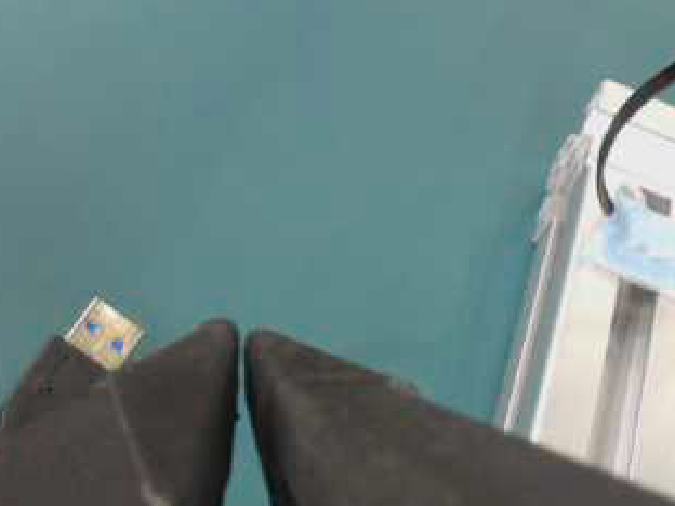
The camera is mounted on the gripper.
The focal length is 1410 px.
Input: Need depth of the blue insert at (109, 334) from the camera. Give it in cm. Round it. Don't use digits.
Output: twenty-seven centimetres
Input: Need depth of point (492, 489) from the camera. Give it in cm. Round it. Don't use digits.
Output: nine centimetres
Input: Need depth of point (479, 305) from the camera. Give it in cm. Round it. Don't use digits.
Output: thirty centimetres
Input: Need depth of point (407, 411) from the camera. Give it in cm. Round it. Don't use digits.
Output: eleven centimetres
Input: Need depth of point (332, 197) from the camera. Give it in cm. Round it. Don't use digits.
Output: thirty-one centimetres
